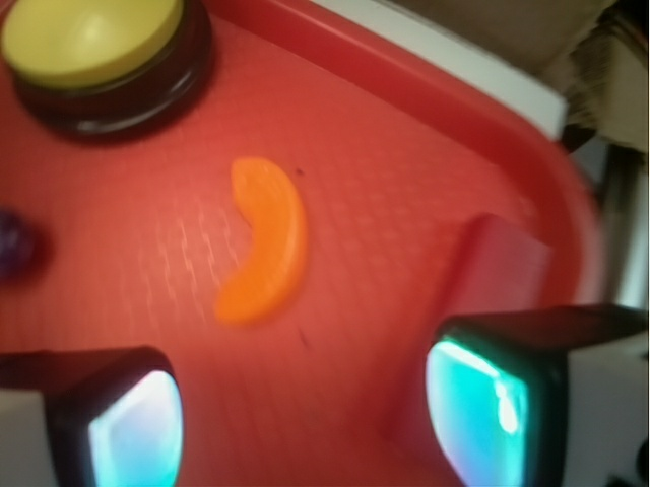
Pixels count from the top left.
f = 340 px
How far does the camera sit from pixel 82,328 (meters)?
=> about 0.115 meters
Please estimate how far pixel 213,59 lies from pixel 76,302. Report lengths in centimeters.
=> about 11.5 centimeters
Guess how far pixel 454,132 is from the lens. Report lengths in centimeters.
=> about 14.6 centimeters
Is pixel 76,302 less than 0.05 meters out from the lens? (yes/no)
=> no
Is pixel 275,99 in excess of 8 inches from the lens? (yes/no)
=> no
